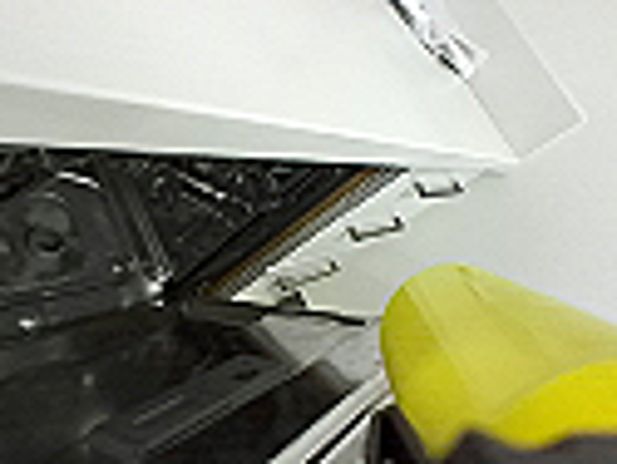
Give the depth of point (214,264) relative to the camera. Use a full sentence.
The depth of point (214,264) is 38.2 inches.
Estimate the real-world distance between point (214,264) and point (111,185). Use a full sentence.
The vector from point (214,264) to point (111,185) has a length of 13.7 inches.
depth from camera for point (501,194)
Use a full sentence.
From the lens, point (501,194) is about 42.9 inches away.
Where along the depth axis is point (520,254), counting from the camera? Use a full sentence.
The range from the camera to point (520,254) is 42.4 inches.
From where the camera sits, does point (239,283) lie nearer than point (545,441)? Answer yes or no.
No
Which sits in front relative to the camera, point (520,338) or point (111,185)? Use a full sentence.
Of point (520,338) and point (111,185), the shallower in depth is point (520,338).
